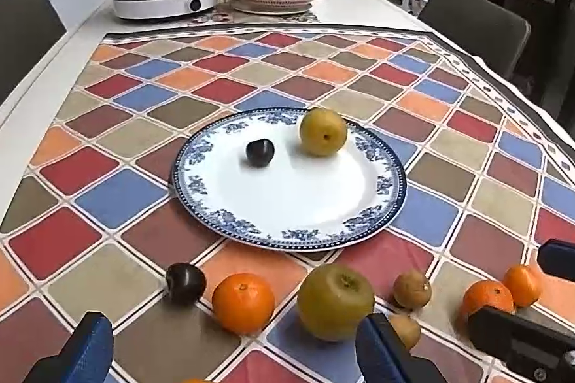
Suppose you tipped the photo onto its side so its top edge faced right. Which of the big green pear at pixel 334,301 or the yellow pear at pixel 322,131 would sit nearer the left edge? the big green pear
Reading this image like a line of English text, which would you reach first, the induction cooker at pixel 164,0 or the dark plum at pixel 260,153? the induction cooker
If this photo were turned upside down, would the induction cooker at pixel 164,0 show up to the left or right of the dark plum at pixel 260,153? right
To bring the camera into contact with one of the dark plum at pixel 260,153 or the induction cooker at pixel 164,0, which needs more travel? the induction cooker
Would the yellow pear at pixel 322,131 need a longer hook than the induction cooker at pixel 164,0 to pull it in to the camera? no
